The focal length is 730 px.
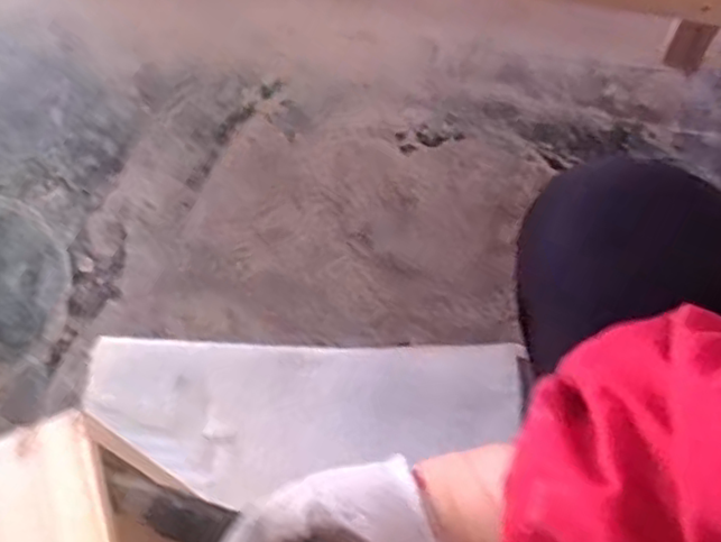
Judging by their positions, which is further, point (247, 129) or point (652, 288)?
point (247, 129)

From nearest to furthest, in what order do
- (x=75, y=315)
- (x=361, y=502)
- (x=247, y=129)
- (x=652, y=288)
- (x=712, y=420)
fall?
(x=712, y=420)
(x=361, y=502)
(x=652, y=288)
(x=75, y=315)
(x=247, y=129)

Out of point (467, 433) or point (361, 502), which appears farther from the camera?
point (467, 433)

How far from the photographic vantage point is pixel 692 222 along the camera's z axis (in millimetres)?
453

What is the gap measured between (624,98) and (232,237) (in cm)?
58.0

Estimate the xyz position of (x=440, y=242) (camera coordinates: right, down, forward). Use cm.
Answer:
(10.0, -3.6, 92.4)

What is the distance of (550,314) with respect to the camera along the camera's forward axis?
48.3 centimetres

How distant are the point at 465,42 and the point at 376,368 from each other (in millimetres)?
519

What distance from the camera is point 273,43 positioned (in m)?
1.042

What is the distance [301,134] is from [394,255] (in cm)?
22.2

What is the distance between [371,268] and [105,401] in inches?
13.38

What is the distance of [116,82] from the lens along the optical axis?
1.022 meters

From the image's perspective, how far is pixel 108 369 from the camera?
828mm

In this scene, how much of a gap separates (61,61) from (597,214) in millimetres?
861

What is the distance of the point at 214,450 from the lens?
0.790 meters

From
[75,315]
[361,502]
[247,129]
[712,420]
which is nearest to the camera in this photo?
[712,420]

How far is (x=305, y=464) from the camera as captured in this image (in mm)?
793

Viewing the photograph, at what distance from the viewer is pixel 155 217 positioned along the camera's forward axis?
938 mm

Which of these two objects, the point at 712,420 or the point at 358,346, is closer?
the point at 712,420

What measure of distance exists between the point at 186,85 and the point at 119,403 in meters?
0.462

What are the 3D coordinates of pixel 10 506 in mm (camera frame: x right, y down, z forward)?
(-165, 110, 352)

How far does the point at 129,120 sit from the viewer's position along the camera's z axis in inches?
39.66

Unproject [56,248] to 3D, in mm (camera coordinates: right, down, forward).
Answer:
(-387, -29, 923)
